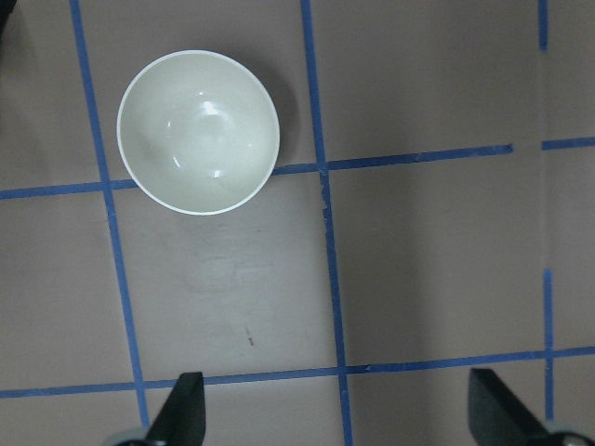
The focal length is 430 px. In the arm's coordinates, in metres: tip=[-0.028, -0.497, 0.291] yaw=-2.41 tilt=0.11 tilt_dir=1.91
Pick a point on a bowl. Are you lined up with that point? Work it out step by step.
Bowl: at (199, 121)
Spot straight below the gripper: (323, 221)
Gap right in the picture ≈ -0.125 m
Gap up in the picture ≈ 0.104 m
Picture right, in the arm's axes = (cos(yaw), sin(yaw)) = (cos(-2.41), sin(-2.41)) = (-0.744, -0.668)
Picture up, in the arm's axes = (-sin(yaw), cos(yaw)) = (0.668, -0.744)
Move = gap right * picture right + gap up * picture up = -0.125 * (-0.744, -0.668) + 0.104 * (0.668, -0.744) = (0.162, 0.006) m
Target = tip + move = (-0.028, -0.497) + (0.162, 0.006) = (0.134, -0.491) m
Distance to move = sqrt(0.162^2 + 0.006^2) = 0.162 m
Lined up (within 0.02 m)? 0.162 >= 0.02, so no
